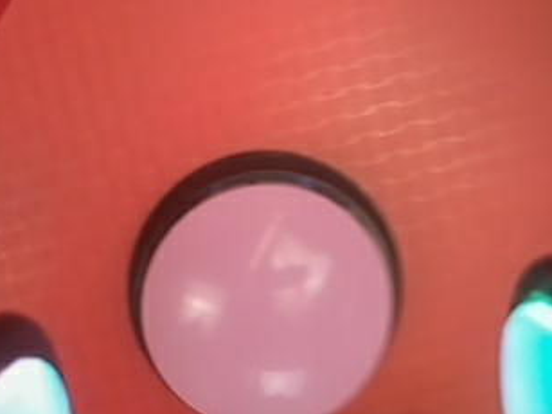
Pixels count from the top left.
**Question:** Is the pink button near (268, 290) more than 100 millimetres wide, edge to edge?
**Answer:** no

**Question:** What is the depth value of the pink button near (268, 290)?
**Answer:** around 163 millimetres

